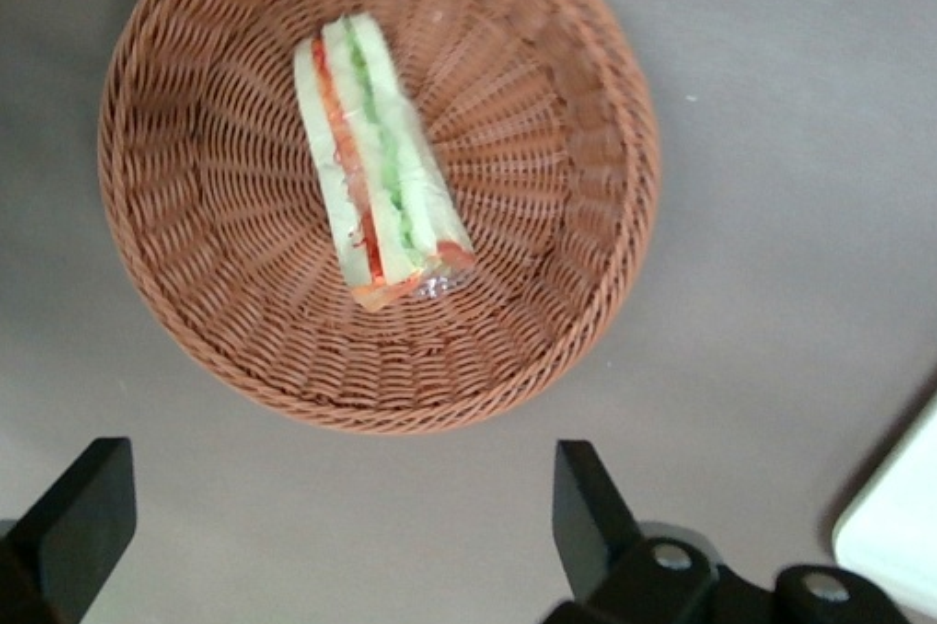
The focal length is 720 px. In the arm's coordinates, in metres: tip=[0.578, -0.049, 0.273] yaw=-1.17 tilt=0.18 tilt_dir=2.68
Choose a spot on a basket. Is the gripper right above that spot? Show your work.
Basket: at (216, 302)
Where the gripper would land: (417, 248)
Offset right in the picture ~ -0.131 m
Offset up in the picture ~ -0.069 m
Picture right, in the arm's axes = (cos(yaw), sin(yaw)) = (cos(-1.17), sin(-1.17)) = (0.390, -0.921)
Picture up, in the arm's axes = (-sin(yaw), cos(yaw)) = (0.921, 0.390)
Move = offset right * picture right + offset up * picture up = -0.131 * (0.390, -0.921) + (-0.069) * (0.921, 0.390) = (-0.115, 0.094) m
New position = tip + move = (0.578, -0.049) + (-0.115, 0.094) = (0.463, 0.045) m
Length of the move = sqrt((-0.115)**2 + 0.094**2) = 0.149 m
Lined up (within 0.02 m)? 0.149 >= 0.02, so no
